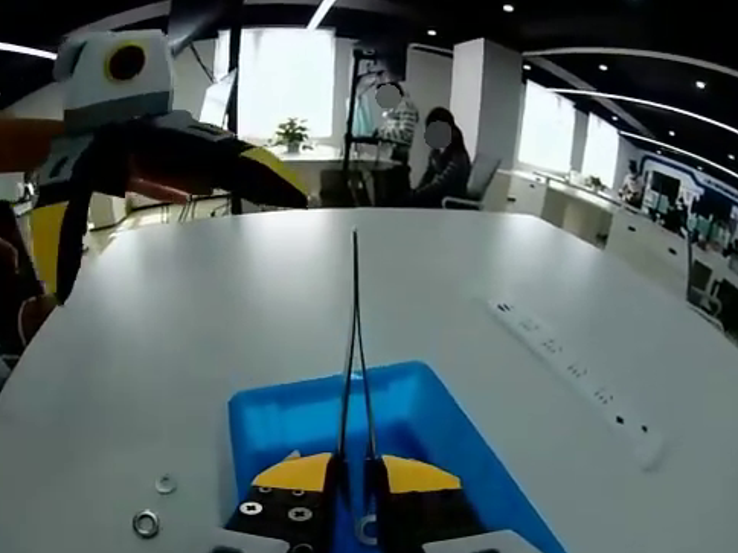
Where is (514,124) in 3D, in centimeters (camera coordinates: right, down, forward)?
(198.4, -213.5, 375.4)

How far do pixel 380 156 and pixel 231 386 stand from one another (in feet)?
7.057

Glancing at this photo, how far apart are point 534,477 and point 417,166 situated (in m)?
2.972

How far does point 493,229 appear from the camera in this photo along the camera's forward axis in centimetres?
71.7

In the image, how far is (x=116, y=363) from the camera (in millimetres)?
225

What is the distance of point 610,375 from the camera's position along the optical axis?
26.2 cm

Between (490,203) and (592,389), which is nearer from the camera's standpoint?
(592,389)

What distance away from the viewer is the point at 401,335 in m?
0.309

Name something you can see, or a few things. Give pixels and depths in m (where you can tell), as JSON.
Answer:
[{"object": "blue container", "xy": [441, 428], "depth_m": 0.170}, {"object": "tweezers", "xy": [354, 351]}]

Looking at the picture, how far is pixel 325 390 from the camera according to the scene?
0.174 meters

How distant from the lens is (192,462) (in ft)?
0.519

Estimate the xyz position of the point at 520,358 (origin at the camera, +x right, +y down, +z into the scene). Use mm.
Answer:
(151, 78, 286)

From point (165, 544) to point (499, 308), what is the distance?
398 millimetres

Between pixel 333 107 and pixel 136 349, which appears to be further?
pixel 333 107

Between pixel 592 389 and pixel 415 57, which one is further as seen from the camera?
pixel 415 57

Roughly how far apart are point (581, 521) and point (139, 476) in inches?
11.44

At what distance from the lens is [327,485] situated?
76mm

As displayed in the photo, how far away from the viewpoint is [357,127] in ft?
5.798
